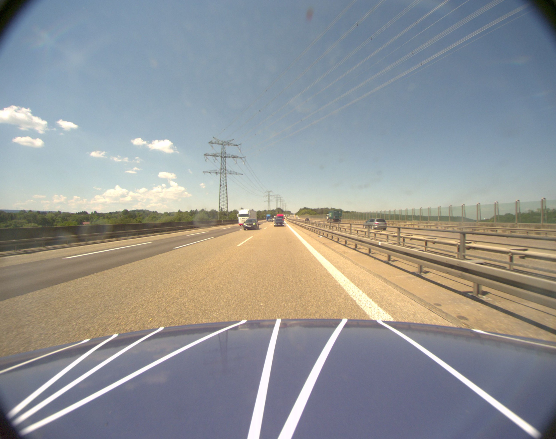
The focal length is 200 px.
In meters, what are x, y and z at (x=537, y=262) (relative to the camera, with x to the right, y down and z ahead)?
(5.39, 0.85, 4.07)

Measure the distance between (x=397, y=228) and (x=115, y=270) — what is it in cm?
2528

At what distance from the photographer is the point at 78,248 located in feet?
43.7

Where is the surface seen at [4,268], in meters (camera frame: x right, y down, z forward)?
(-11.23, 1.91, 7.97)

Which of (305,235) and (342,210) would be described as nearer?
(305,235)

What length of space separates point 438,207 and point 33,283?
1612 inches

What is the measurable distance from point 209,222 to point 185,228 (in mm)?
10842

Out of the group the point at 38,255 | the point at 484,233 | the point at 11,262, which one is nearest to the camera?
the point at 11,262

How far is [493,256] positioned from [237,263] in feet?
24.5

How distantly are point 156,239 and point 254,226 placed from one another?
11910 mm

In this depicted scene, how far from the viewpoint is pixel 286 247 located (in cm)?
1121

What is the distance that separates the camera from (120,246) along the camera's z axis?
14162mm

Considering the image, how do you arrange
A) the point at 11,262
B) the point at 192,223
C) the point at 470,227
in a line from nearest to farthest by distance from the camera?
the point at 11,262
the point at 470,227
the point at 192,223

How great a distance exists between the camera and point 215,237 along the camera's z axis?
18.6 metres

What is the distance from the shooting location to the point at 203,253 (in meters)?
9.94

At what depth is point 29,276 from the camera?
6603 millimetres

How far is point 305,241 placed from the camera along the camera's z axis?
13.8 metres

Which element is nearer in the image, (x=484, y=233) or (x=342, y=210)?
(x=484, y=233)

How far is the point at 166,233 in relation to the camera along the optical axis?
24.5 m

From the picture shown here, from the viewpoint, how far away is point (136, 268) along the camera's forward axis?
23.9 feet

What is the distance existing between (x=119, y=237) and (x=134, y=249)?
31.8 feet

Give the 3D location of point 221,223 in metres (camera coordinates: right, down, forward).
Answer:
(-14.16, 0.36, 48.07)

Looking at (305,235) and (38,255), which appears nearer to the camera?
(38,255)
